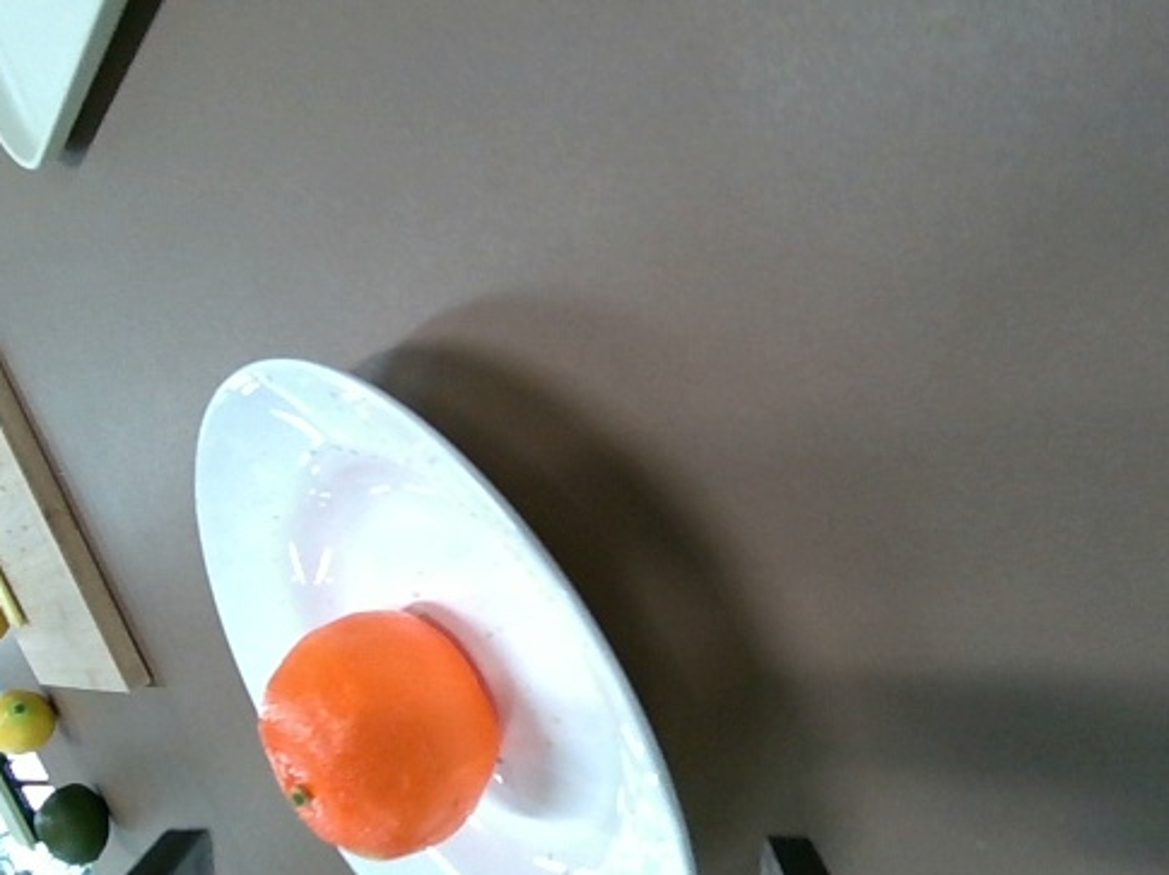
Q: Before I do anything, I need to know how wide the orange at [377, 719] is. Give it in cm.
A: 6.4 cm
Q: Please estimate how far the orange at [377, 719] lies from the plate at [341, 507]. Give it in cm.
A: 7.2 cm
